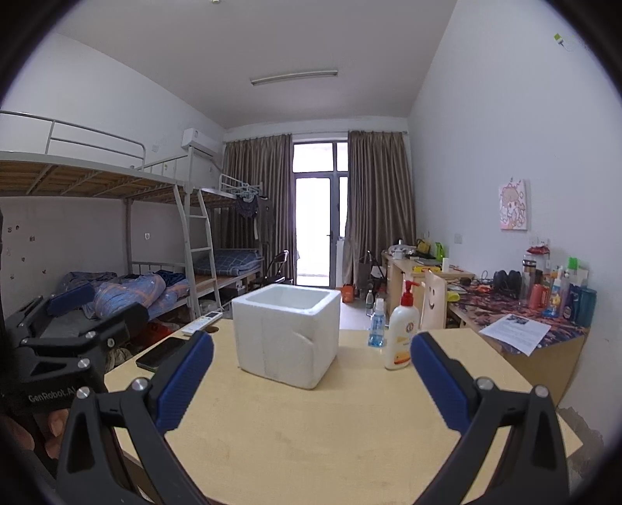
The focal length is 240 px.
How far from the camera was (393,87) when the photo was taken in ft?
8.25

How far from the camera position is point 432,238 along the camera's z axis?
2.70 meters

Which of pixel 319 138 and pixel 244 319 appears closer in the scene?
pixel 244 319

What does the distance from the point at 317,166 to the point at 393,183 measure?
4.355ft

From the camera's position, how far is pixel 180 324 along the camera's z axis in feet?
6.90

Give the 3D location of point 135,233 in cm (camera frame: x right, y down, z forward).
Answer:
(-206.7, -37.1, 223.1)

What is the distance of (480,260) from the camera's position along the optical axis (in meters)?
1.50

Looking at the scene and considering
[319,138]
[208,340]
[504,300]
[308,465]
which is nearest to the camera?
[208,340]

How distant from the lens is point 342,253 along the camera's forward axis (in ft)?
12.93

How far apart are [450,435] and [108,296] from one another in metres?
1.68

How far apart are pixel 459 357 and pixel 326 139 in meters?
4.00

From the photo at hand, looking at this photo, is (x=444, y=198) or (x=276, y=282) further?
(x=276, y=282)

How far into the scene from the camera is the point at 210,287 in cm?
224.6

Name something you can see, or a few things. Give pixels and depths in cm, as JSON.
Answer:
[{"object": "white foam box", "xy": [286, 334], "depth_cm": 40.6}, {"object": "white pump bottle", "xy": [402, 336], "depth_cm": 45.0}, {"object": "light wooden table", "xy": [311, 447], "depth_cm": 26.5}, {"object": "phone", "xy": [161, 352], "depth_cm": 47.6}, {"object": "remote", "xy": [202, 323], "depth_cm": 66.6}, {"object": "small blue spray bottle", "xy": [376, 328], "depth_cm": 58.1}]

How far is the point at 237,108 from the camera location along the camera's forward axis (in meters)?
3.17

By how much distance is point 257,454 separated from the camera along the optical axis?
244mm

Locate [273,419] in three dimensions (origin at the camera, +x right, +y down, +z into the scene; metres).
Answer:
(-0.062, 0.250, 0.322)

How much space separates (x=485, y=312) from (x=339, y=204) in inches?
132.13
